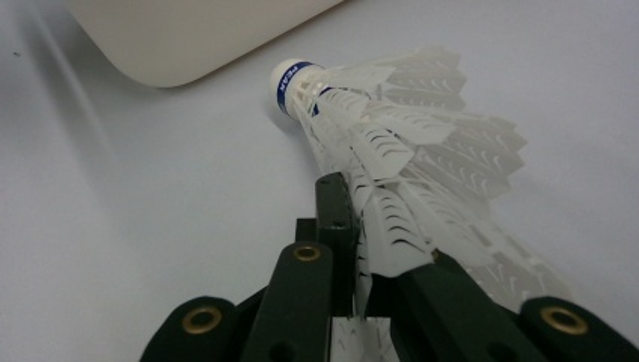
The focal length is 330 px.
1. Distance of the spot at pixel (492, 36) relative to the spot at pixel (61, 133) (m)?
~0.233 meters
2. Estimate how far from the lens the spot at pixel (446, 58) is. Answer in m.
~0.165 meters
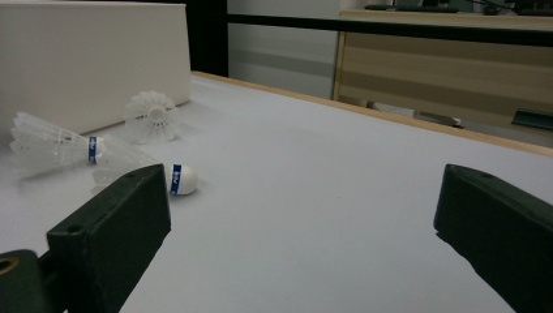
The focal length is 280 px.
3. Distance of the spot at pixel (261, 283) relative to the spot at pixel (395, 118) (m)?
~0.356 meters
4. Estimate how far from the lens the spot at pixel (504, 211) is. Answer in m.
~0.067 meters
